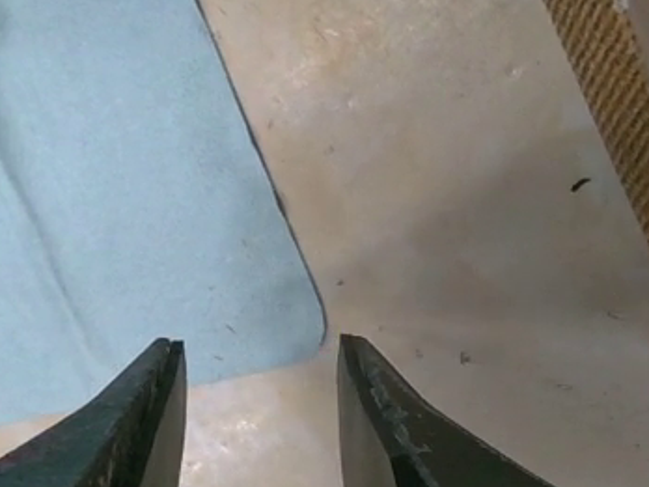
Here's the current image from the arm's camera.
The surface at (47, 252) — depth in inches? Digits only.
7.4
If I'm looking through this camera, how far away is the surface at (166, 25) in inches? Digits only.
6.2
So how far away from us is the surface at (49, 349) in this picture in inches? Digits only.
7.8
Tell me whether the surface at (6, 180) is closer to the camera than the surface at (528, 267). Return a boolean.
false
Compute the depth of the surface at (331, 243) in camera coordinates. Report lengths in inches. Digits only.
6.3
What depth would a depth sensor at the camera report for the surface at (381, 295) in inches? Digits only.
6.2
